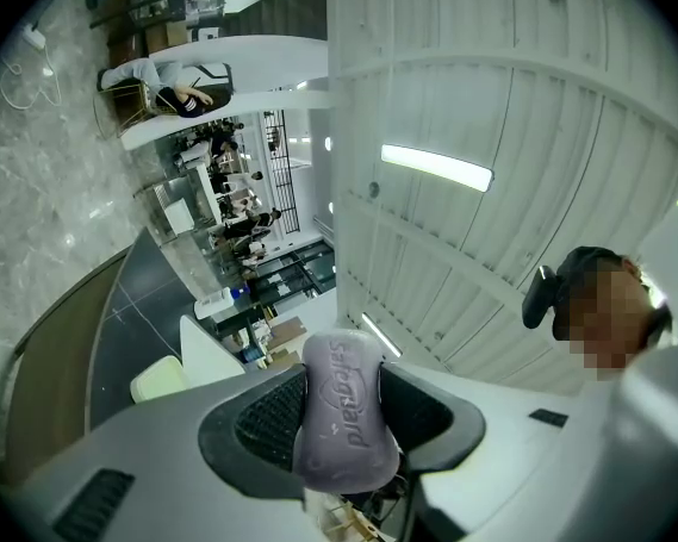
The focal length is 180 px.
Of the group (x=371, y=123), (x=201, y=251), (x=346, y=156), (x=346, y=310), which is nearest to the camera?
(x=371, y=123)

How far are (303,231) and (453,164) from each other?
22.258 feet

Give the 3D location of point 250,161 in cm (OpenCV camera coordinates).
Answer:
(-345.1, -430.9, 602.3)

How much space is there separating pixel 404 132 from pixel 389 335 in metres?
3.58

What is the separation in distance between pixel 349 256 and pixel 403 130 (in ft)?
8.54

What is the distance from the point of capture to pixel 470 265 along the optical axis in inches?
64.67

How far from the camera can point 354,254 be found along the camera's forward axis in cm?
366.5

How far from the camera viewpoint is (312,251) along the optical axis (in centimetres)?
706.8

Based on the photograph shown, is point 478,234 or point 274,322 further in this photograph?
point 274,322

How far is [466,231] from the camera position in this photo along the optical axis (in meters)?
1.60

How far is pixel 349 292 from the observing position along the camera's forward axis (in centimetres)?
453.5

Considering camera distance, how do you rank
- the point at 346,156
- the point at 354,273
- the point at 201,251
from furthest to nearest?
the point at 354,273
the point at 346,156
the point at 201,251

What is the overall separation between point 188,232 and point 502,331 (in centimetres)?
380.9

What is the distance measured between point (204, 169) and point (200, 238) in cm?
119.9

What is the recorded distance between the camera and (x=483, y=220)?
141.1cm

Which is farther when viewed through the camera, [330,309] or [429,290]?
[330,309]

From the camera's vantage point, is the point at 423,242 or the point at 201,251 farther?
the point at 201,251

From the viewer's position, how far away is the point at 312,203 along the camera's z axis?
23.313ft

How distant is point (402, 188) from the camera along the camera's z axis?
2.09m

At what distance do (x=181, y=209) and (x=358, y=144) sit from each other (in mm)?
2462

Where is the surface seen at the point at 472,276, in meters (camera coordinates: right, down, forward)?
(1.358, 0.057, 1.583)

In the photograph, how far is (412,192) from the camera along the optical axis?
1982 millimetres

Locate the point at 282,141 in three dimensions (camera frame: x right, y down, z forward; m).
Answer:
(-2.198, -5.108, 6.016)
